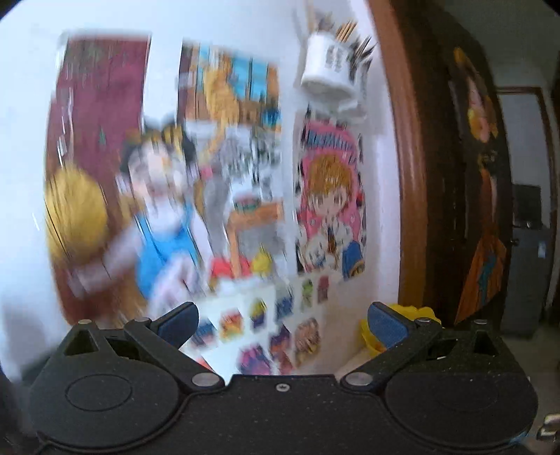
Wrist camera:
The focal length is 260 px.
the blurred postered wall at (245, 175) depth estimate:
39.3 cm
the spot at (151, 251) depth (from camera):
30.3 cm
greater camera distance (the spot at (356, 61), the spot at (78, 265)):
The spot at (356, 61)
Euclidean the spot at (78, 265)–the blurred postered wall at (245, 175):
27.2 cm
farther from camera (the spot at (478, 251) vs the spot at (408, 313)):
The spot at (478, 251)
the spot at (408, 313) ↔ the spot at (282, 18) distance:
78.7 cm
